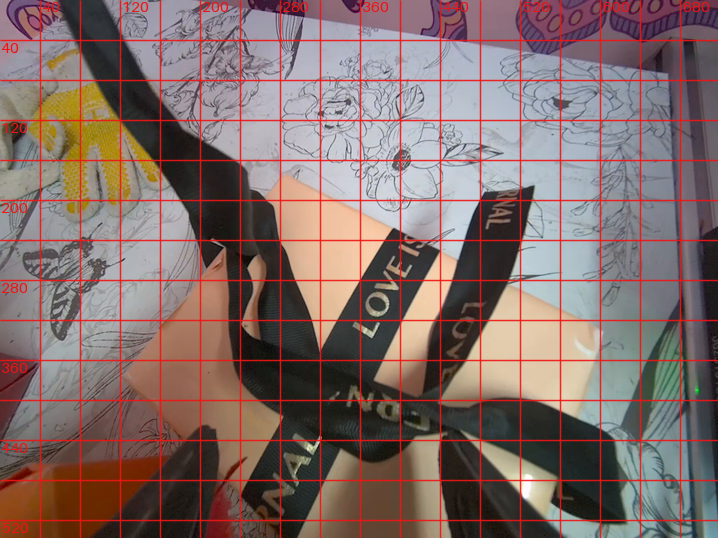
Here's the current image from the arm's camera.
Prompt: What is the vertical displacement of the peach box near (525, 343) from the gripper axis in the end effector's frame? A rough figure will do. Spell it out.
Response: one centimetre up

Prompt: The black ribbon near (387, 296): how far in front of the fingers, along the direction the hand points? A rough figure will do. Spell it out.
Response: six centimetres

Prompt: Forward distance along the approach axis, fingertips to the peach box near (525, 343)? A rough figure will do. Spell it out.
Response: three centimetres

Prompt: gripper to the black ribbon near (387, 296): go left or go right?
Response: right

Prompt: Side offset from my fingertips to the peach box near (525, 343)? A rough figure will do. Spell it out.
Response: eight centimetres right

